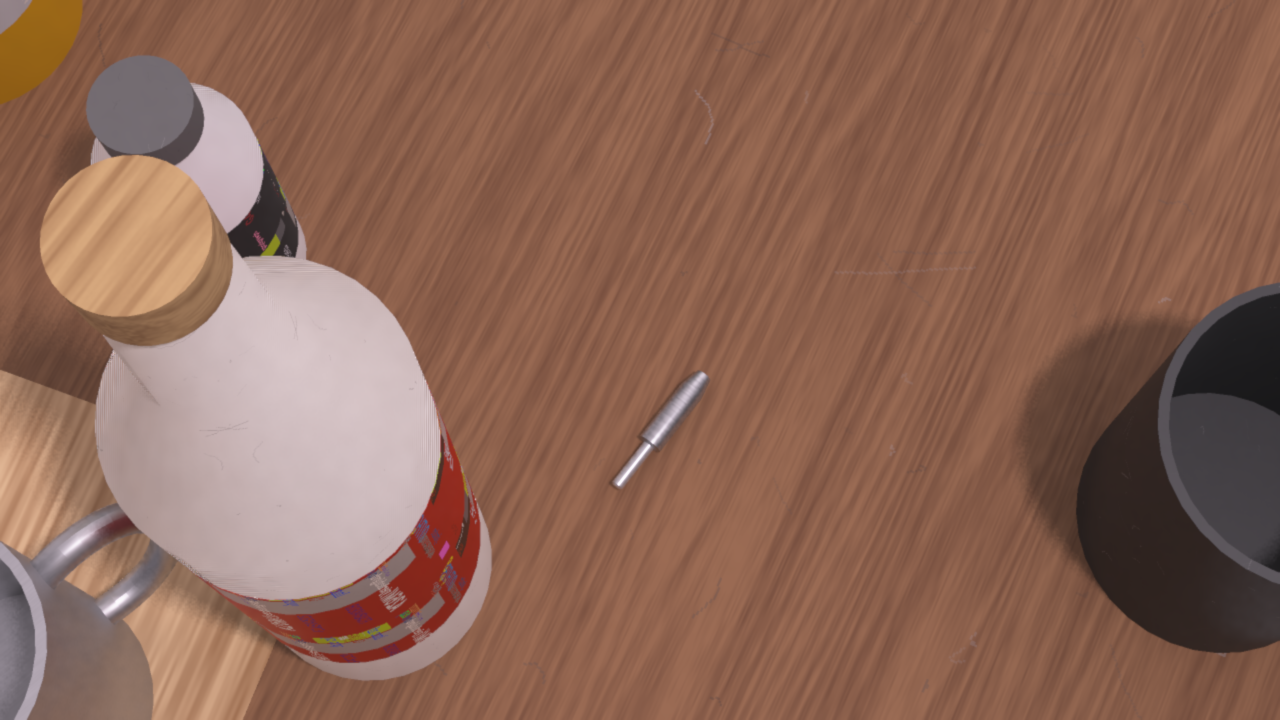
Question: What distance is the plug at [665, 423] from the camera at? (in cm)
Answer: 62.6 centimeters.

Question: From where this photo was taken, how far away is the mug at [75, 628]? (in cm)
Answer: 53.6 centimeters.

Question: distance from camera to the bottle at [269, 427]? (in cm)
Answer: 39.8 centimeters.

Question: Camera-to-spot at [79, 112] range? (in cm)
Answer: 67.0 centimeters.

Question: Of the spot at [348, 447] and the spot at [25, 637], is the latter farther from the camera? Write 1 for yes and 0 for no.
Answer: 1

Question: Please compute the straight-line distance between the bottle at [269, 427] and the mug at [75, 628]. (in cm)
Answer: 17.0 centimeters.

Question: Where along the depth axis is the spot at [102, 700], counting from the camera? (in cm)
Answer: 55.5 centimeters.

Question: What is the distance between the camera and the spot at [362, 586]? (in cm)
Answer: 47.7 centimeters.

